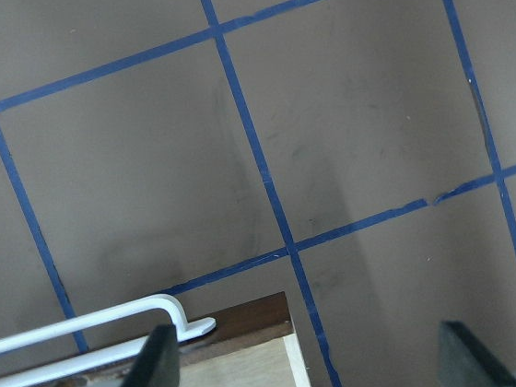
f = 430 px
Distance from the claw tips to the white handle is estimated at 0.173 m.
